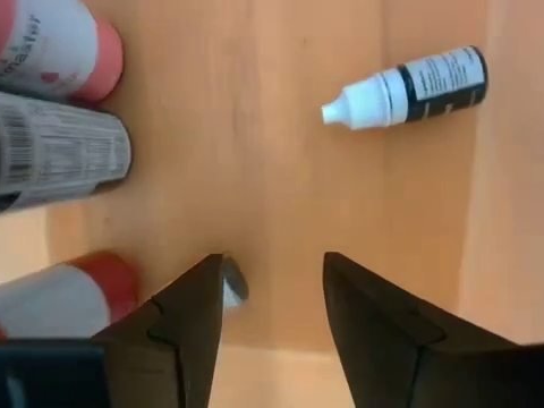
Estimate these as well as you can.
How much distance separates the camera from the spot at [432, 332]? Measure in centimetres. Round it. Leave out the unit. -> 6
How far does the camera sit from the spot at [245, 19]? Measure in centimetres. Round it. Leave out the unit. -> 13
Depth estimate for the spot at [271, 295], please. Measure in centimetres. Round it. Leave out the unit. -> 15
Would you say the spot at [95, 120] or the spot at [303, 278] is farther from the camera? -> spot at [303, 278]
I need the actual distance from the spot at [388, 77] to the spot at [432, 332], not the on-screen one. Measure in centimetres. Round it. Leave out the unit. -> 8
Depth to the spot at [252, 49], please. Measure in centimetres. Round it. Leave out the unit. -> 14
If you stretched a string from the spot at [95, 120] straight to the spot at [271, 295], how long would it be? Measure in centimetres. Round it. Leave out the unit. -> 9
How far is the spot at [388, 77] from me, looking through this camera? Measure in centimetres. Round it. Leave out the unit. -> 12
